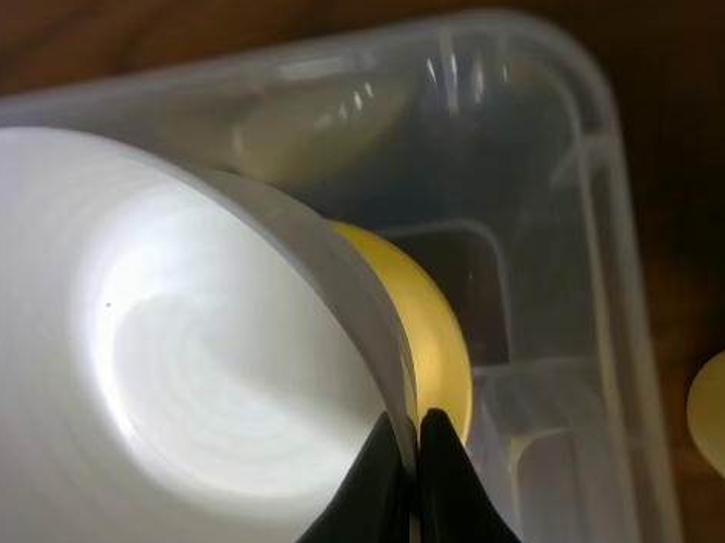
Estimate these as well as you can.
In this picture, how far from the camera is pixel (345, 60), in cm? 25.7 centimeters
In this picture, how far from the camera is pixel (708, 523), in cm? 19.7 centimeters
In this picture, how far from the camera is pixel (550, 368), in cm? 21.8 centimeters
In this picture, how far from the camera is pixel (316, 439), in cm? 13.3 centimeters
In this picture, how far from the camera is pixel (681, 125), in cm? 21.6 centimeters
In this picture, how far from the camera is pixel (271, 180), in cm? 25.7 centimeters
